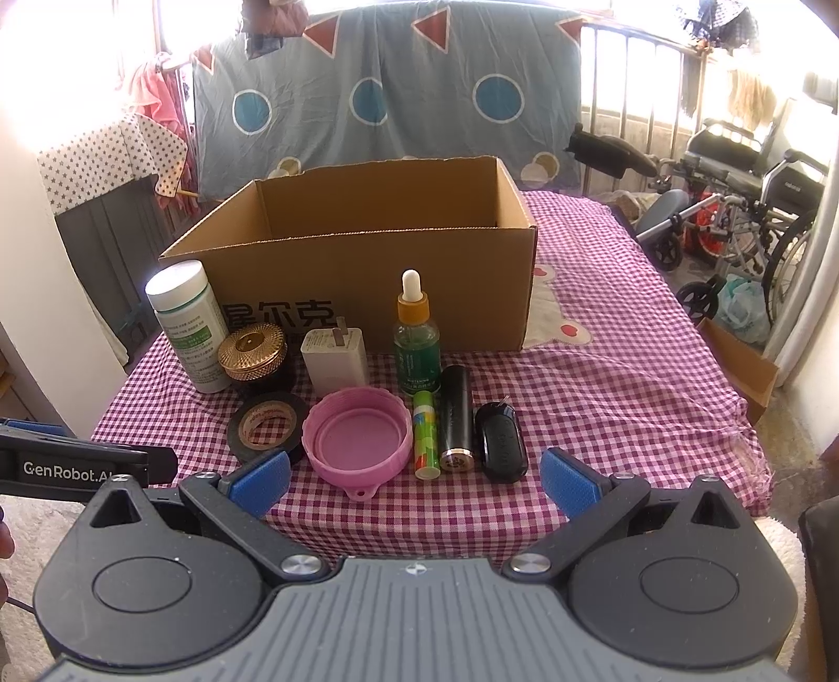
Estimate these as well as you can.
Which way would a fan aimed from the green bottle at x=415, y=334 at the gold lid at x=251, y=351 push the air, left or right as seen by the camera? left
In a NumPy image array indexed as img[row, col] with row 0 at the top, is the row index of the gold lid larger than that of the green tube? no
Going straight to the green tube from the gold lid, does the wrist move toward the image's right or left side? right
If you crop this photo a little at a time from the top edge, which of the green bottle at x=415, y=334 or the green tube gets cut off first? the green bottle
